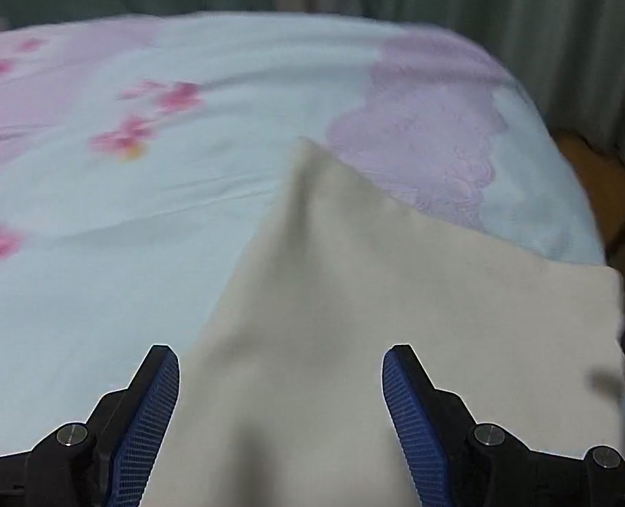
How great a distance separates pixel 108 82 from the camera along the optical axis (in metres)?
0.346

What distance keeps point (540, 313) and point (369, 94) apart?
21.9 cm

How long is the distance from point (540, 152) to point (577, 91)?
1101 millimetres

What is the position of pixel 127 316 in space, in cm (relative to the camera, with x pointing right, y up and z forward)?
(-10.0, -3.5, 21.3)

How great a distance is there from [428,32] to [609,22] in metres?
1.012

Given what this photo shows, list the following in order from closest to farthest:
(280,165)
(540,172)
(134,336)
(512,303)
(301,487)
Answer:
1. (301,487)
2. (134,336)
3. (512,303)
4. (280,165)
5. (540,172)

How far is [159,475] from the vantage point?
169 mm

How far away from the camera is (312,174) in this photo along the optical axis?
243 mm

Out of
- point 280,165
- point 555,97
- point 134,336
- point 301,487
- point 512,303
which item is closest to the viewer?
point 301,487

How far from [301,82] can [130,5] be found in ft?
4.635

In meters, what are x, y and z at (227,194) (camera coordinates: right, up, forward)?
(-0.055, 0.038, 0.270)

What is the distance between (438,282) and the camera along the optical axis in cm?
24.3

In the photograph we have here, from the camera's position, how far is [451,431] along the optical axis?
0.266ft

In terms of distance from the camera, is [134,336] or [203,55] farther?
[203,55]

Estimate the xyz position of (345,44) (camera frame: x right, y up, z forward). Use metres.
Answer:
(0.034, 0.197, 0.366)

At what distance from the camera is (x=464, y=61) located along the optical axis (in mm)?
386

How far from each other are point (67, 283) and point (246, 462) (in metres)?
0.147

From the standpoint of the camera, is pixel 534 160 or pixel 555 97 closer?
pixel 534 160

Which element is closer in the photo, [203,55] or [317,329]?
[317,329]

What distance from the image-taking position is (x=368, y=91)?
33.6cm

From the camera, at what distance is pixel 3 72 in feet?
1.261

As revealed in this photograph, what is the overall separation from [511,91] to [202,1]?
1.243 m

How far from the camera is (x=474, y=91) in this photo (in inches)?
14.24
